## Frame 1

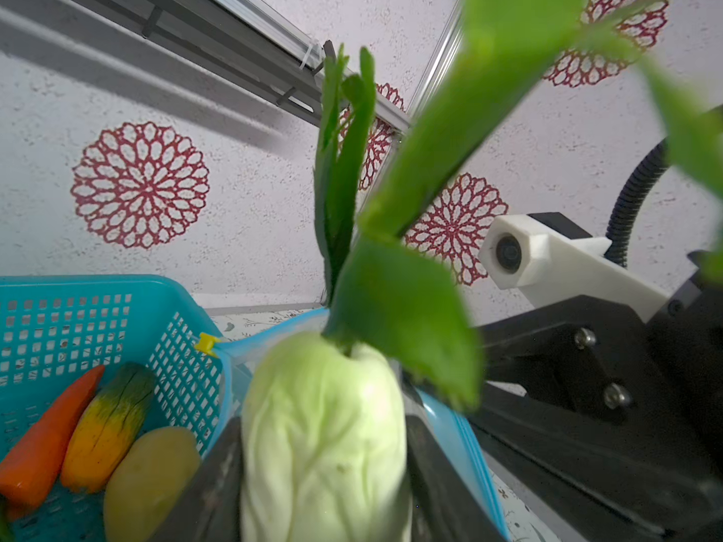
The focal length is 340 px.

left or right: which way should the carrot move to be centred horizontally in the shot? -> right
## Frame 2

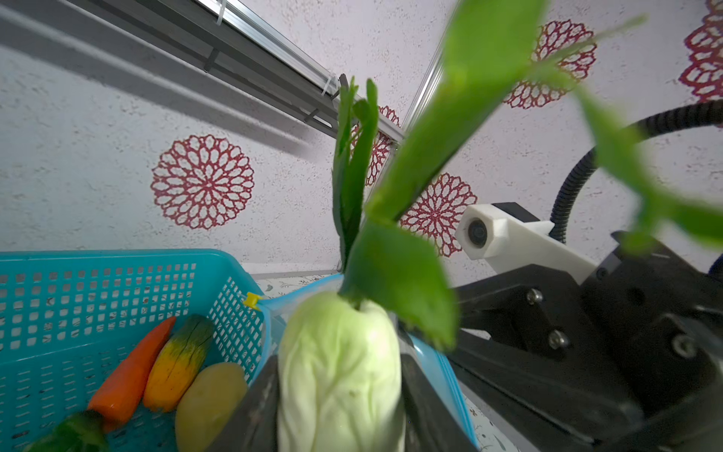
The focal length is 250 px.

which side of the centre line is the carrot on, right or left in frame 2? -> left
